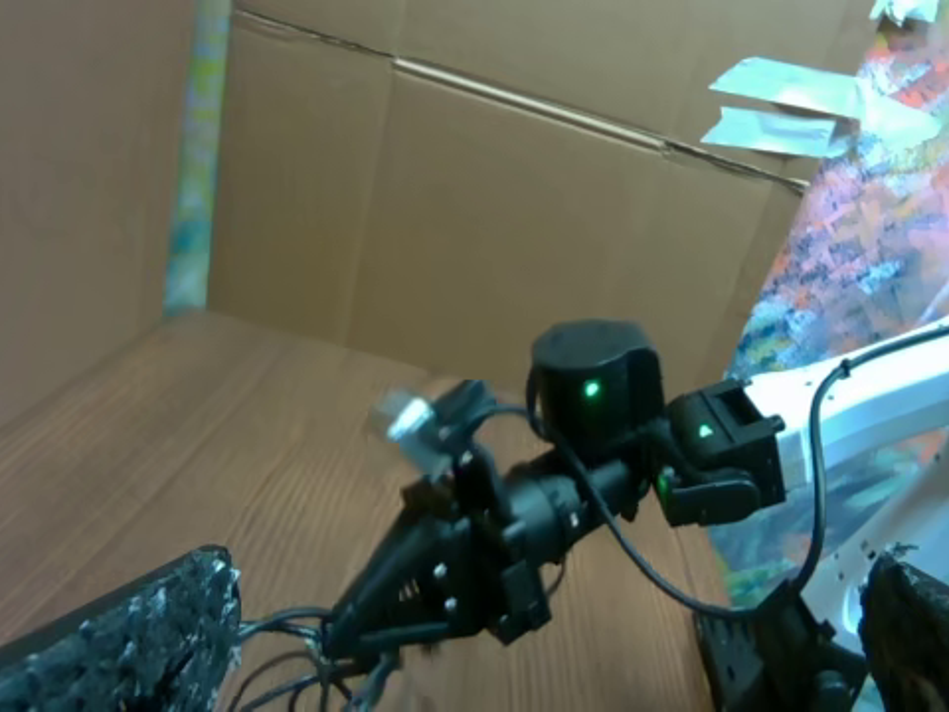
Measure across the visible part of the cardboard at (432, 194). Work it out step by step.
Real size ≈ 82.8 cm
Edges: (218, 194), (795, 194)
Size in the image = 795 − 218 = 577 px
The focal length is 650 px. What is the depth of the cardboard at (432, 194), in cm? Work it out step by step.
Distance = focal length × real size ÷ size in the image = 650 × 82.8 ÷ 577 = 93.3 cm
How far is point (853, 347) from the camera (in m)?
1.042
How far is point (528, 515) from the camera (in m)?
0.354
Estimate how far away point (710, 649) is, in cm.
64.5
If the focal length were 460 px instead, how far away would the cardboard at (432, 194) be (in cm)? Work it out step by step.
Distance = focal length × real size ÷ size in the image = 460 × 82.8 ÷ 577 = 66.0 cm
